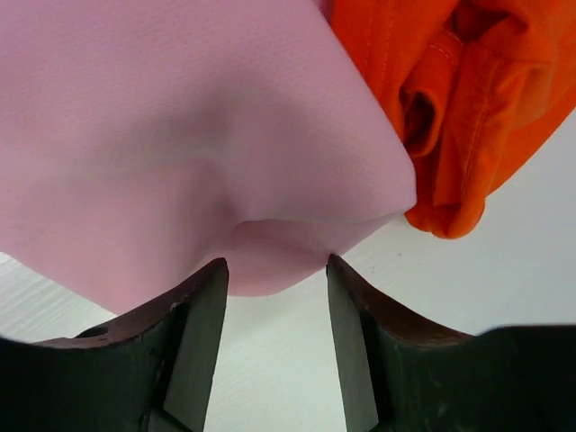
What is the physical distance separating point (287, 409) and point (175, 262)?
14.7 centimetres

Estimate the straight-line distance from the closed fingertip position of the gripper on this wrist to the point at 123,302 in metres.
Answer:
0.07

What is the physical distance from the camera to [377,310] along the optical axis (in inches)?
3.47

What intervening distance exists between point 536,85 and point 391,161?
0.222 ft

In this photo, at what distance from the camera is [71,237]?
5.36 inches

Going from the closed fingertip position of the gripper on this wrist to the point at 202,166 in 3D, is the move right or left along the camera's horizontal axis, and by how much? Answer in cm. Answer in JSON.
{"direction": "left", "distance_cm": 2.5}

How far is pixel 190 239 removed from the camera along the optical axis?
14.2cm

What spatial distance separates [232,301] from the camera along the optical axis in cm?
20.0

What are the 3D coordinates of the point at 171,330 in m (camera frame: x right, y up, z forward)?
(-0.027, -0.025, 0.080)

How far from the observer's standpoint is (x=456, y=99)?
0.422ft

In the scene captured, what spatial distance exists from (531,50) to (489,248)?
0.17m

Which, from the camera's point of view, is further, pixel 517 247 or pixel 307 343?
pixel 517 247

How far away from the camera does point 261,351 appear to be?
21.5cm

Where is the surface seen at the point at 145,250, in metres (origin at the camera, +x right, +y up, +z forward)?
(-0.057, -0.013, 0.141)

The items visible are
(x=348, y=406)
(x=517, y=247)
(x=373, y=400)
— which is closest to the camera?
(x=373, y=400)

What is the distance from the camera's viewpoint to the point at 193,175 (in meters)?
0.12

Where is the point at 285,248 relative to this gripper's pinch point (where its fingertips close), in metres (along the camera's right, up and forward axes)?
(0.003, 0.006, 0.004)

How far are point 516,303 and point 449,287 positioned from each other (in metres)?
0.07

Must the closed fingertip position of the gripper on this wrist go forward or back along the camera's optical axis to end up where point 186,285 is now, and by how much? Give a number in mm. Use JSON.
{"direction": "back", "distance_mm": 40}

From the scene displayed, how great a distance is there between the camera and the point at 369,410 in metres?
0.07

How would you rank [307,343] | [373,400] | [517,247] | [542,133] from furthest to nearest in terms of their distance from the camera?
[517,247]
[307,343]
[542,133]
[373,400]

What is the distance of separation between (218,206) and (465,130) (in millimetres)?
96

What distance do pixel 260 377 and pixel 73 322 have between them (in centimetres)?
11.1

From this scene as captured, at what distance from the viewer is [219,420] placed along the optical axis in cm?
22.1

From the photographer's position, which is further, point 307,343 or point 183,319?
point 307,343

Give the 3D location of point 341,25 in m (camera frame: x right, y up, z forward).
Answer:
(0.017, 0.064, 0.116)

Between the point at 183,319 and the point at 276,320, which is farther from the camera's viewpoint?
the point at 276,320
